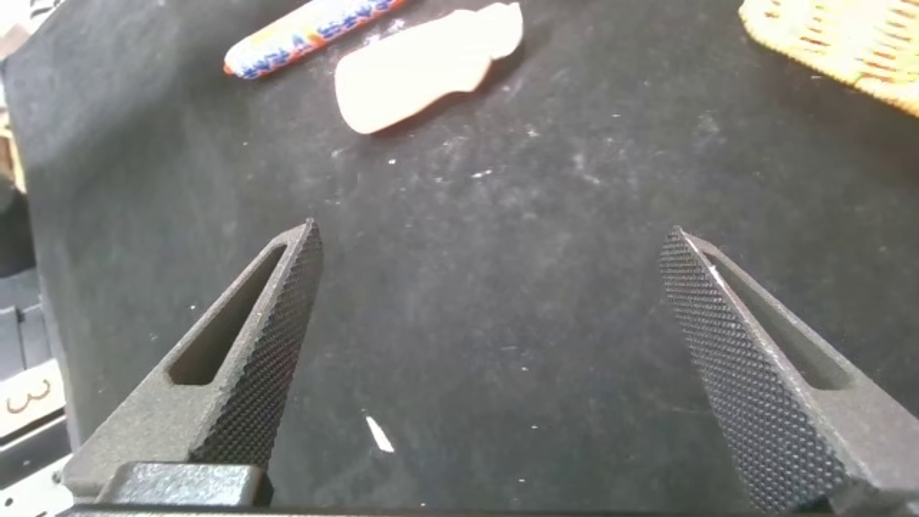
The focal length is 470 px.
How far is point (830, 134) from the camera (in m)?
0.20
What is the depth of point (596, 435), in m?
0.20
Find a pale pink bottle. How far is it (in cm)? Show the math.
Pixel: (417, 65)
Endpoints: (337, 103), (522, 24)
Size in the image = √((522 - 337)² + (103 - 24)²) = 201 px
True size ≈ 12.1 cm
Depth = focal length · true size / size in the image = 470 · 12.1 / 201 = 28.3 cm
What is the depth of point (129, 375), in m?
0.31
